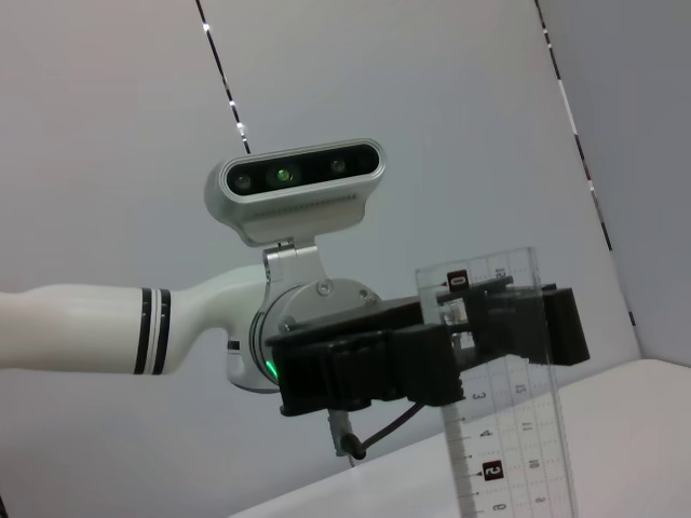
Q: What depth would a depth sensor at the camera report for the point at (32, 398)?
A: Estimated at 75.6 centimetres.
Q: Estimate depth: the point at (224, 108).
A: The camera is 78.0 centimetres from the point at (224, 108).
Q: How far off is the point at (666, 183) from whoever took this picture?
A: Depth: 71.3 centimetres.
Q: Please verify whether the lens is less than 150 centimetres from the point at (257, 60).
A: yes
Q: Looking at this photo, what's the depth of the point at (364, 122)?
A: The point at (364, 122) sits about 81.1 centimetres away.
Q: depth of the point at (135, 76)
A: It's 76.1 centimetres away.
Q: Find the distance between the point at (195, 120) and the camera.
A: 77.5 centimetres.
